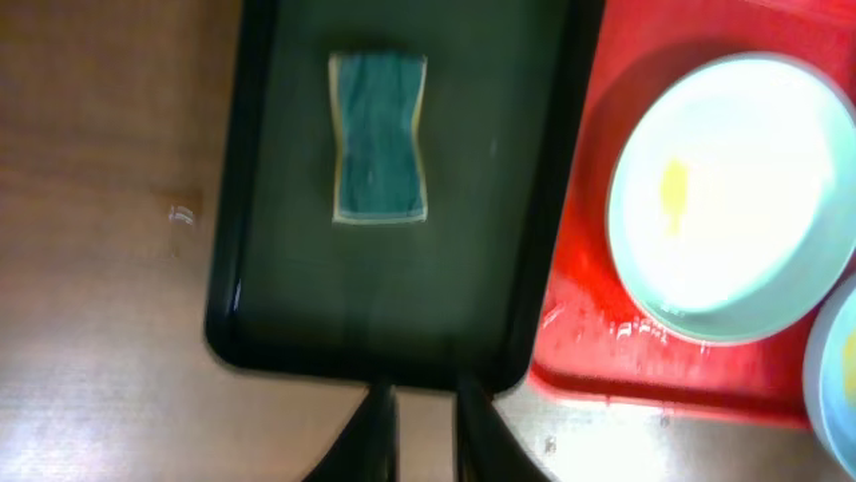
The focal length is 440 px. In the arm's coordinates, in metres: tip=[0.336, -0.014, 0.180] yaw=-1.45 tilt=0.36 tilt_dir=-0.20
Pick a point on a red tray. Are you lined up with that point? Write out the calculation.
Red tray: at (607, 359)
Where the gripper would land: (392, 261)
Offset right in the picture ≈ 0.154 m
Offset up in the picture ≈ -0.073 m
Picture right, in the arm's axes = (cos(yaw), sin(yaw)) = (cos(-1.45), sin(-1.45)) = (0.121, -0.993)
Picture up, in the arm's axes = (-sin(yaw), cos(yaw)) = (0.993, 0.121)
Move = offset right × picture right + offset up × picture up = 0.154 × (0.121, -0.993) + (-0.073) × (0.993, 0.121) = (-0.054, -0.162) m
New position = tip + move = (0.336, -0.014) + (-0.054, -0.162) = (0.282, -0.176) m
Distance to move = √((-0.054)² + (-0.162)²) = 0.171 m
Lined up (within 0.02 m)? 0.171 ≥ 0.02, so no
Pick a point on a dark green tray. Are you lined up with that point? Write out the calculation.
Dark green tray: at (396, 303)
Where the gripper would land: (392, 261)
Offset right in the picture ≈ 0.003 m
Offset up in the picture ≈ -0.028 m
Picture right, in the arm's axes = (cos(yaw), sin(yaw)) = (cos(-1.45), sin(-1.45)) = (0.121, -0.993)
Picture up, in the arm's axes = (-sin(yaw), cos(yaw)) = (0.993, 0.121)
Move = offset right × picture right + offset up × picture up = 0.003 × (0.121, -0.993) + (-0.028) × (0.993, 0.121) = (-0.027, -0.006) m
New position = tip + move = (0.336, -0.014) + (-0.027, -0.006) = (0.309, -0.020) m
Distance to move = √((-0.027)² + (-0.006)²) = 0.028 m
Lined up (within 0.02 m)? 0.028 ≥ 0.02, so no
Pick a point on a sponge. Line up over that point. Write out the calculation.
Sponge: at (376, 78)
Where the gripper would land: (392, 261)
Offset right in the picture ≈ -0.010 m
Offset up in the picture ≈ 0.106 m
Picture right, in the arm's axes = (cos(yaw), sin(yaw)) = (cos(-1.45), sin(-1.45)) = (0.121, -0.993)
Picture up, in the arm's axes = (-sin(yaw), cos(yaw)) = (0.993, 0.121)
Move = offset right × picture right + offset up × picture up = -0.010 × (0.121, -0.993) + 0.106 × (0.993, 0.121) = (0.104, 0.023) m
New position = tip + move = (0.336, -0.014) + (0.104, 0.023) = (0.440, 0.009) m
Distance to move = √(0.104² + 0.023²) = 0.107 m
Lined up already (within 0.02 m)? 0.107 ≥ 0.02, so no
